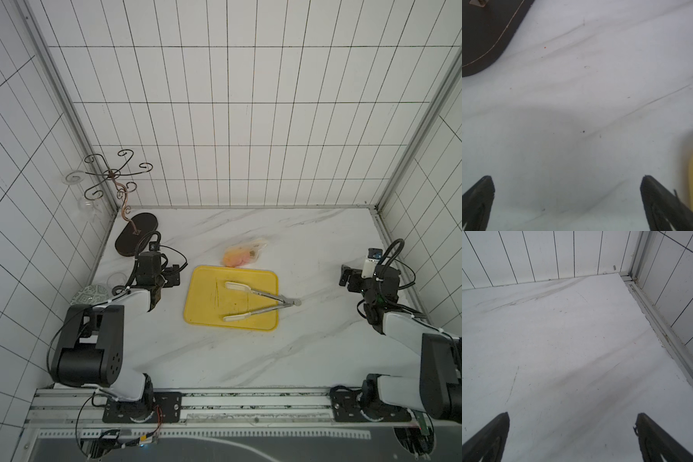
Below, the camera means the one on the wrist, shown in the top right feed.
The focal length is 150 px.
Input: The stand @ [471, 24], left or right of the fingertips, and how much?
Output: left 11.6 cm
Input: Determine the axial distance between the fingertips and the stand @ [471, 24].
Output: 14.5 cm
